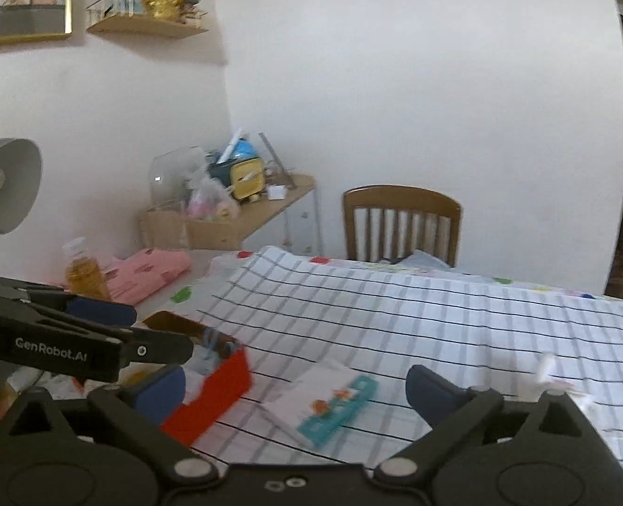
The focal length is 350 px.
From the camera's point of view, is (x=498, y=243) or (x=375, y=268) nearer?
(x=375, y=268)

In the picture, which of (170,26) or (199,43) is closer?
(170,26)

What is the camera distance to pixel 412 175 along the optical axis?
4.184 ft

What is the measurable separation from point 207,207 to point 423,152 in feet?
2.629

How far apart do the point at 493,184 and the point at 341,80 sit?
2.254 feet

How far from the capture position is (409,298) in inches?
23.55

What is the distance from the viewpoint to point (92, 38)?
71.2 cm

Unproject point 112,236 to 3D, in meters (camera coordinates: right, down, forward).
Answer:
(-0.575, -0.059, 0.894)

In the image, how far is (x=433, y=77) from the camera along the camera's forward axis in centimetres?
110.0

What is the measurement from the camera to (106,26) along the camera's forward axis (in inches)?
27.73

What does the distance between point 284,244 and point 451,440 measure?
1103 millimetres

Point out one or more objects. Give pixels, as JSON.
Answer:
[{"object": "lamp", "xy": [1, 183]}]

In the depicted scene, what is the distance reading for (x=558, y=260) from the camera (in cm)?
116.6

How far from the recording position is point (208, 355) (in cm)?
42.1

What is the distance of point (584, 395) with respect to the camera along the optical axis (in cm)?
31.8

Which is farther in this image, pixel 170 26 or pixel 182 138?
pixel 182 138

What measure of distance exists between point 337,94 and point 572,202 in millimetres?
1004

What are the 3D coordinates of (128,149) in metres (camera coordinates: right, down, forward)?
(-0.549, -0.327, 0.926)
